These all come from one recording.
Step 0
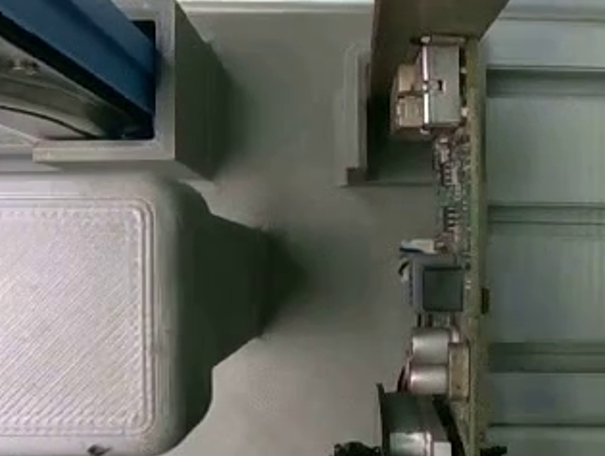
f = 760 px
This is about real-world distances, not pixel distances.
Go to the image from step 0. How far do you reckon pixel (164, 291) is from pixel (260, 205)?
14.4 centimetres
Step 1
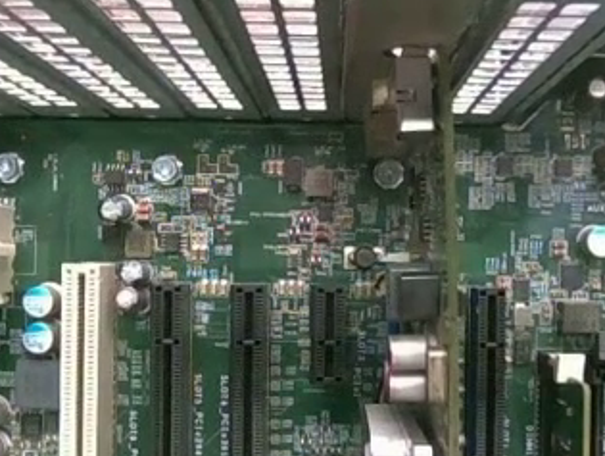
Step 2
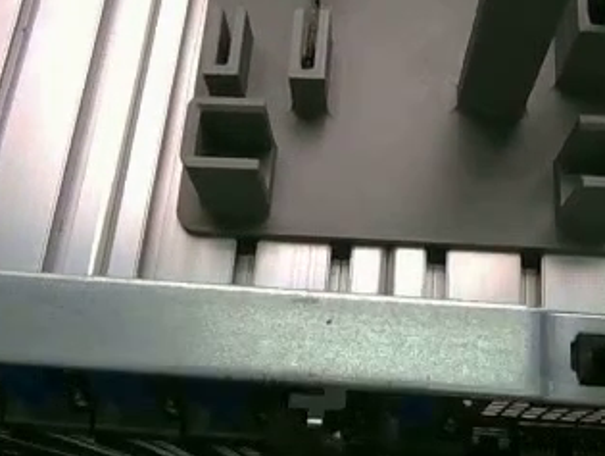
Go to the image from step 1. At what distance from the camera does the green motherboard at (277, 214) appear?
20.2 centimetres
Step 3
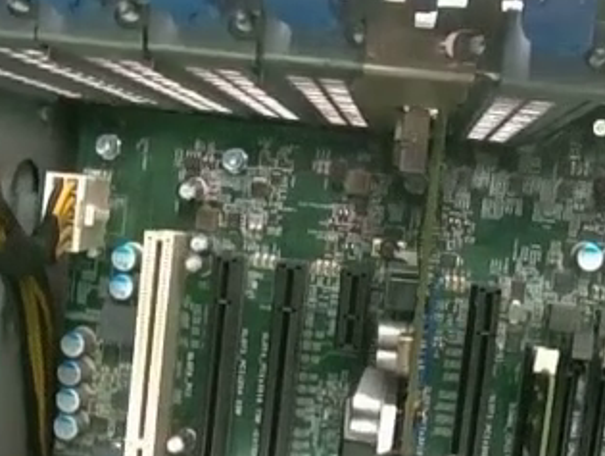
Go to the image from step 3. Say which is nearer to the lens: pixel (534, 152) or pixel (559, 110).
Pixel (559, 110)
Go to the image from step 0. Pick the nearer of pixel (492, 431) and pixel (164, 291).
Pixel (164, 291)
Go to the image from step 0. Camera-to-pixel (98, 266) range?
7.6 centimetres
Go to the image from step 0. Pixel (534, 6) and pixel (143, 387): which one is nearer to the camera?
Pixel (143, 387)
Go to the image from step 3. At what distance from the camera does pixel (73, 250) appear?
23.2 centimetres
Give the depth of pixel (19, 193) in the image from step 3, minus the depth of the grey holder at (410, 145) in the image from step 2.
-9.5 centimetres
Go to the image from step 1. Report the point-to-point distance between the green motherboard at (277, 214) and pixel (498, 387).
7.4 centimetres
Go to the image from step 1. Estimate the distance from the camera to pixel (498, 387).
19.3 centimetres
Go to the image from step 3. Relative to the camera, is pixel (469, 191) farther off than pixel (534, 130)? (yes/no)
Yes
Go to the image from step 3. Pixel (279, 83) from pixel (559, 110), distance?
5.8 centimetres
